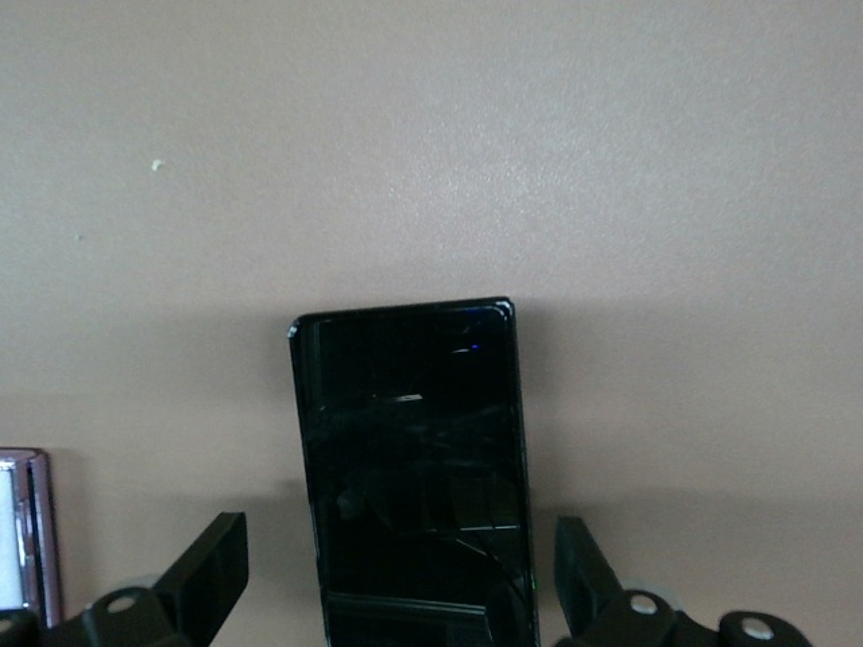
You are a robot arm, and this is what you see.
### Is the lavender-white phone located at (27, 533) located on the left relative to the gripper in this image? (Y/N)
Y

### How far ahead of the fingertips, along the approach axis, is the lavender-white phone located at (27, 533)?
1 cm

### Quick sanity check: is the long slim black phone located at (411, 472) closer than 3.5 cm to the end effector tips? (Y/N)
Y

